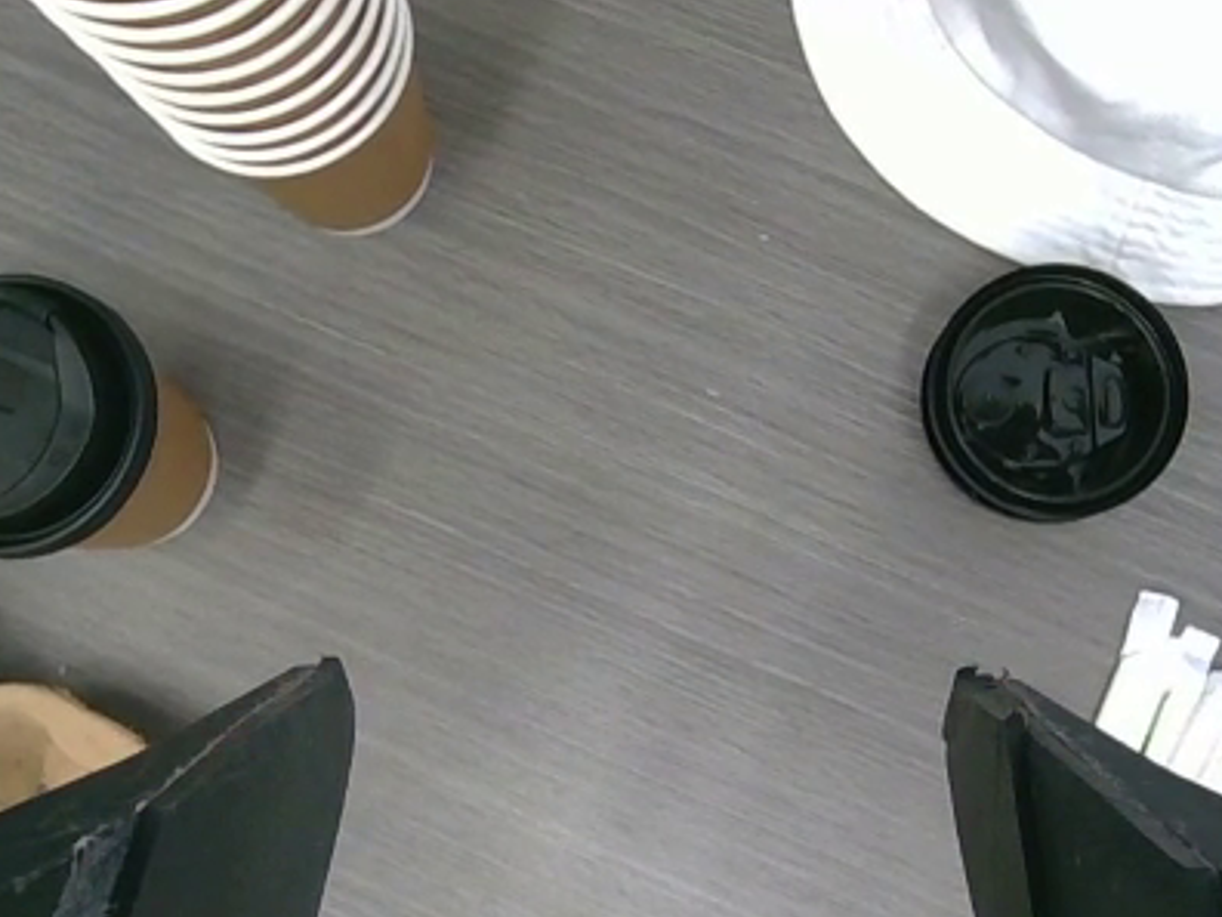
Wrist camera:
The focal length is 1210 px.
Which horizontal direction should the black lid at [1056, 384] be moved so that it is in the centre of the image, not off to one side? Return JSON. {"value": "left"}
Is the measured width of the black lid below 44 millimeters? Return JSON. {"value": false}
